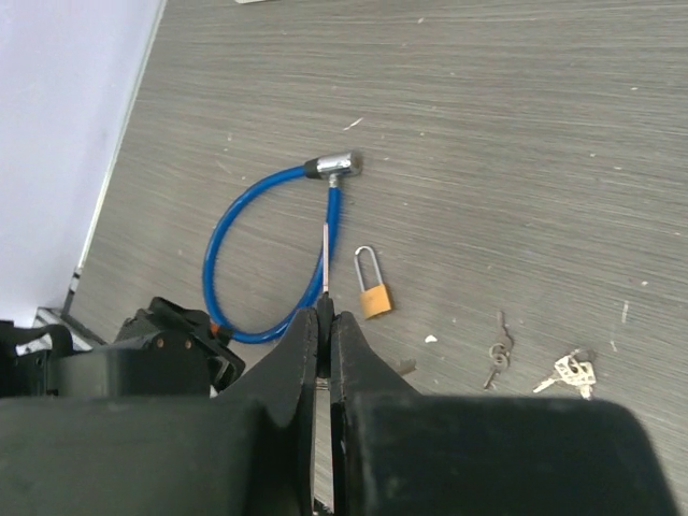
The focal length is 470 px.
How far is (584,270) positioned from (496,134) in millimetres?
141

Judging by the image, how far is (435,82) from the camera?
1.506 ft

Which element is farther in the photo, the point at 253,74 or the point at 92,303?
the point at 92,303

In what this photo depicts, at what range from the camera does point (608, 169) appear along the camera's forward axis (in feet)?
1.21

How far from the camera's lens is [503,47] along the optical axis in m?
0.43

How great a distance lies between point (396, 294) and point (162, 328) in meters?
0.21

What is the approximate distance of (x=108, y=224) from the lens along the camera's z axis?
71.7cm

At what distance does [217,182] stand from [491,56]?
0.36 m

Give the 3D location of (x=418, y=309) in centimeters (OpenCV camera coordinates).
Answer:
(6.9, 4.7, 43.2)

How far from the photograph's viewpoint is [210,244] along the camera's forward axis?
57.7 cm

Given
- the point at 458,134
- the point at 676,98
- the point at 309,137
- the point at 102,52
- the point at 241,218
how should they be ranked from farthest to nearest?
the point at 102,52 → the point at 241,218 → the point at 309,137 → the point at 458,134 → the point at 676,98

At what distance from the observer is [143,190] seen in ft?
2.24

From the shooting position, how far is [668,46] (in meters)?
0.36

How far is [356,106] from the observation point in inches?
19.86

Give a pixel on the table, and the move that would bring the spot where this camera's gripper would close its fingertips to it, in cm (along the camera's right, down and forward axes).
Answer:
(583,161), offset (20.0, -9.8, 23.0)

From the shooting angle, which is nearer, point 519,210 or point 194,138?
point 519,210

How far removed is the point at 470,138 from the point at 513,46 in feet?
0.29

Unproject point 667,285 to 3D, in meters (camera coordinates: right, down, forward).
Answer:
(0.233, 0.020, 0.337)

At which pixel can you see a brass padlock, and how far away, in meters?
(376,300), 0.443 meters
